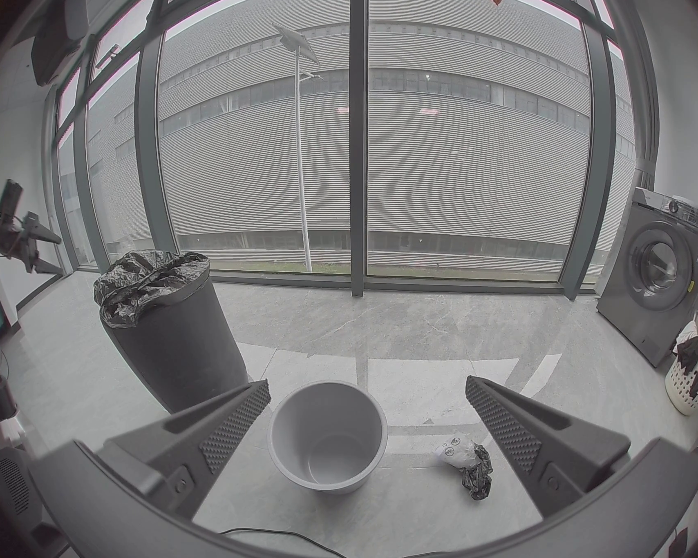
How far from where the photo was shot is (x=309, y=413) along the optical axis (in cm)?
44.1

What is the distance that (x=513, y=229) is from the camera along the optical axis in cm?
93.1

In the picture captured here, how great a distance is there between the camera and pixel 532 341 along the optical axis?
689mm

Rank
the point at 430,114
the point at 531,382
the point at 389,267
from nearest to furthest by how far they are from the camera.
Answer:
the point at 531,382, the point at 430,114, the point at 389,267

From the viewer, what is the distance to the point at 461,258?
3.465ft

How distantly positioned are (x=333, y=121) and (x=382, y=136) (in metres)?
0.244

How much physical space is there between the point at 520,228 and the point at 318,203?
1.105 m

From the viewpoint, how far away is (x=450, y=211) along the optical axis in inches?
37.81

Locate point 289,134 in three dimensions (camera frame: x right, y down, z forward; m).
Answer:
(-0.303, -0.712, 0.909)

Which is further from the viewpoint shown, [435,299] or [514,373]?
[435,299]

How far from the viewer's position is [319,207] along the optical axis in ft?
3.481

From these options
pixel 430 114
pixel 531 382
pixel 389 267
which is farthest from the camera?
pixel 389 267

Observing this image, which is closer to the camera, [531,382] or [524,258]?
[531,382]

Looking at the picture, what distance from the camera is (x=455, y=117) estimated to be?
2.469 ft

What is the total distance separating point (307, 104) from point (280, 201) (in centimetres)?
51.7

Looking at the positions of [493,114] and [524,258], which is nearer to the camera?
[493,114]

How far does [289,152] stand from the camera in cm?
95.2

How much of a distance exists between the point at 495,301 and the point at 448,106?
3.222 feet

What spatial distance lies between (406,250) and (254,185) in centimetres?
90.4

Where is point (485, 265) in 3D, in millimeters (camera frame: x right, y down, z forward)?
(764, -71, 1048)

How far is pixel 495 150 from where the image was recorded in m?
0.780

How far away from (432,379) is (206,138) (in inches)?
63.84

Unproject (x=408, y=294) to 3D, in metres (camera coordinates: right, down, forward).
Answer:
(0.297, 0.079, 1.039)
